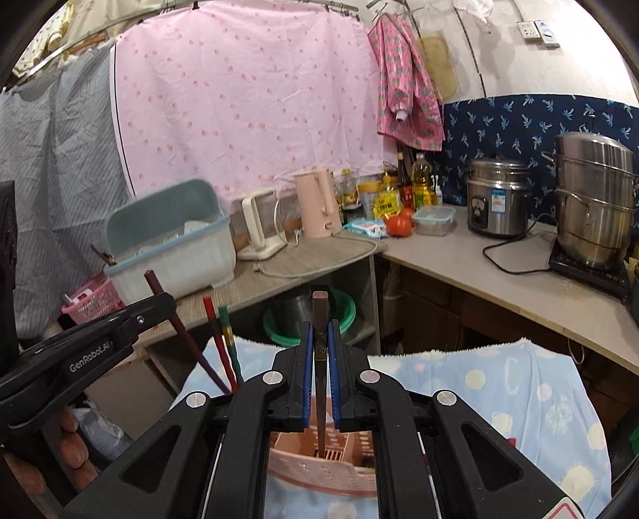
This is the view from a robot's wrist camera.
Query: I'd like the distance from the camera to the surface at (x=276, y=275). A rough figure will do.
Result: approx. 0.68 m
Query: If I drew a straight line from the surface at (x=342, y=150) to the surface at (x=415, y=197), how long would it be? A rough figure will do.
Result: approx. 0.39 m
Query: which one closer to camera, the surface at (x=408, y=199) or the surface at (x=141, y=224)?
Result: the surface at (x=141, y=224)
Query: Estimate the distance between the camera and the surface at (x=250, y=287). A rough figure will do.
Result: approx. 0.65 m
